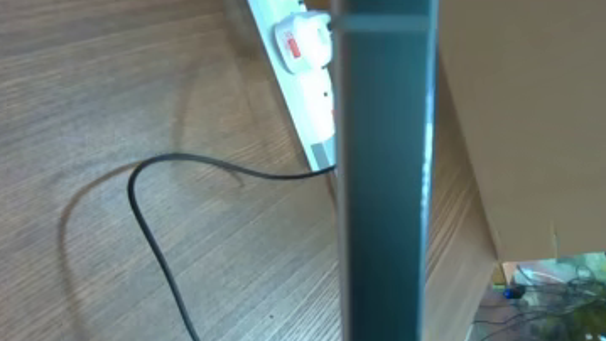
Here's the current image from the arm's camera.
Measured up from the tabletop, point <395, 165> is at 30.9 cm.
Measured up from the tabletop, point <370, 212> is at 30.6 cm.
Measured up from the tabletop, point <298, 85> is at 1.8 cm.
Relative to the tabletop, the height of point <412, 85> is 31.3 cm.
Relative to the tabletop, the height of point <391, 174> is 30.9 cm.
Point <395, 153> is 31.0 cm above the tabletop.
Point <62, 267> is 0.0 cm above the tabletop.
